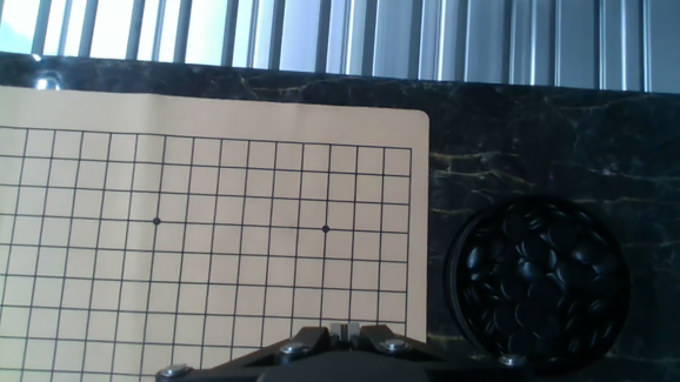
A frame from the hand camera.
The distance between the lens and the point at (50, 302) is 421 mm.
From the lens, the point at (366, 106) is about 445 mm away.
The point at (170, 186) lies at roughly 433 mm from the camera.
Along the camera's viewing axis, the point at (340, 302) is 421 mm out.
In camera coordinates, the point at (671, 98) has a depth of 446 mm.
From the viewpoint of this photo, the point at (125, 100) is 443 mm away.
